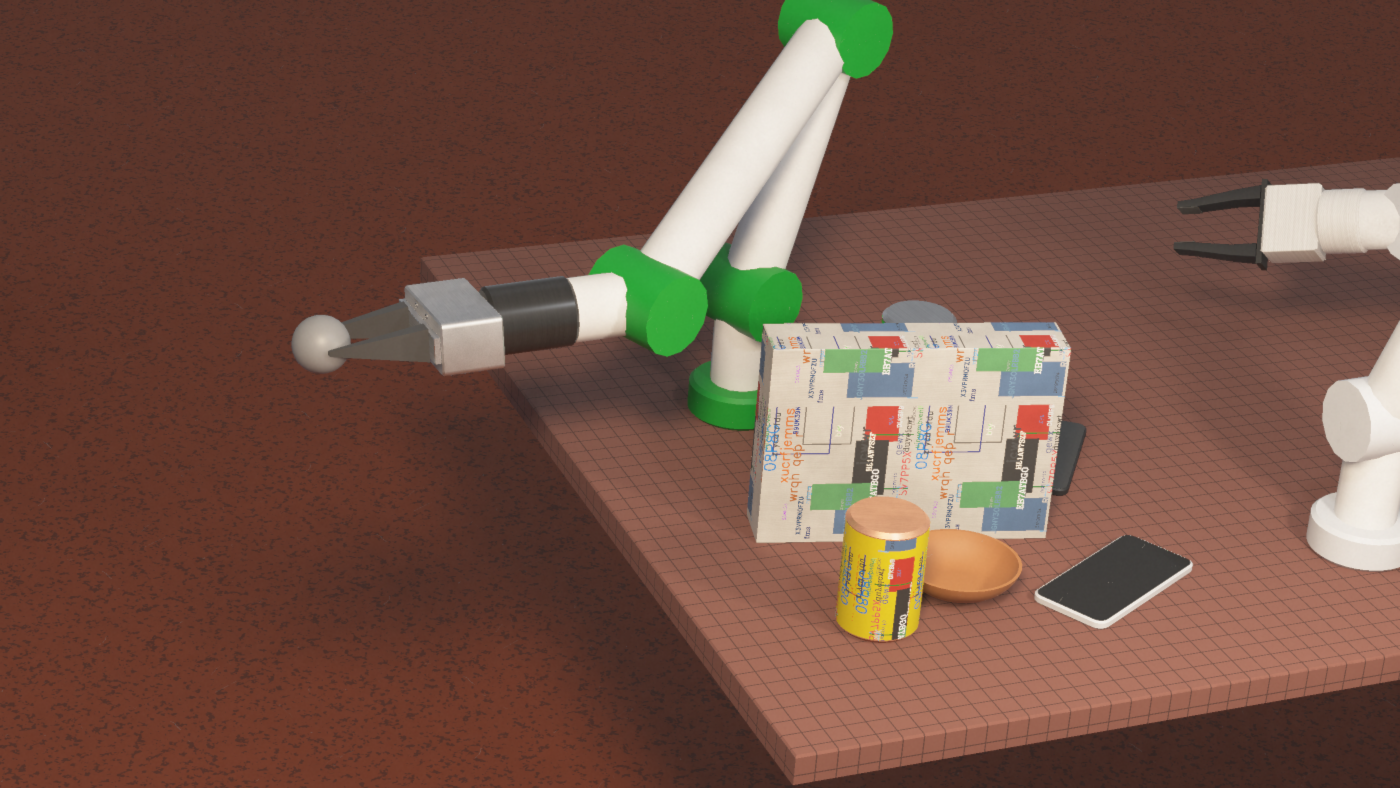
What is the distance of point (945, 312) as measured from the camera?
123.00 inches

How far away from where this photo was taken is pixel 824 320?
10.978 feet

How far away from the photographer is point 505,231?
5362mm

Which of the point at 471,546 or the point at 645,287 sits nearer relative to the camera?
the point at 645,287

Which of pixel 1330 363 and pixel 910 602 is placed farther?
pixel 1330 363

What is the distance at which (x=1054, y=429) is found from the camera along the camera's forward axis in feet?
9.520

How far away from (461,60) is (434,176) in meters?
0.572

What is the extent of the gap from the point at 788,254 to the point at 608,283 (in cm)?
35.2

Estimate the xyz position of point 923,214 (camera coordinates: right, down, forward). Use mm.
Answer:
(256, -205, 3617)

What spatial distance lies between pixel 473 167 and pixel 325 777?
193.7 centimetres

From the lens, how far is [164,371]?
481.1 cm

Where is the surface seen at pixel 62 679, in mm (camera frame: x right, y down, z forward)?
(-812, 364, 4026)

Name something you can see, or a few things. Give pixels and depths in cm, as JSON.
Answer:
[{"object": "box", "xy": [906, 425], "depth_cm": 287.6}, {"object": "can", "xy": [882, 569], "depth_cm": 272.8}]

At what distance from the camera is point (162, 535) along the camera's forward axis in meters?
4.368

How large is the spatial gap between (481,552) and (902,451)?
1.586m

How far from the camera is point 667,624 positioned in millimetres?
4249

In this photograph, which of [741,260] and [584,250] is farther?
[584,250]

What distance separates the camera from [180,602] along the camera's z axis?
4213mm
